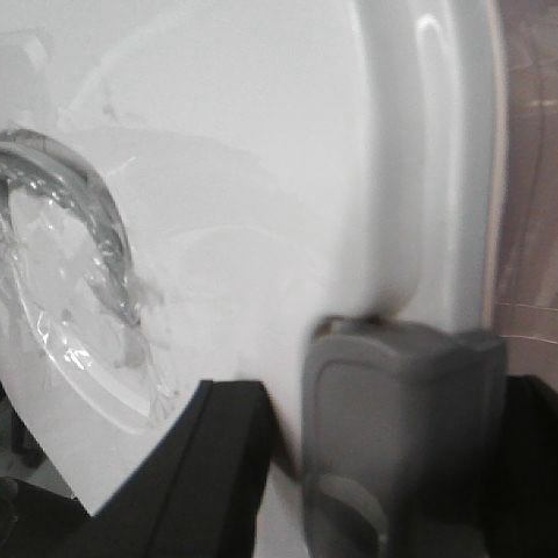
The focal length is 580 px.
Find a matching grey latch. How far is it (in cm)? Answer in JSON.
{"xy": [403, 398], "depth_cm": 7.9}
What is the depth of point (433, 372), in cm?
7.9
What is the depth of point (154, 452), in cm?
8.4
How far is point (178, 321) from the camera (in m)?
0.134
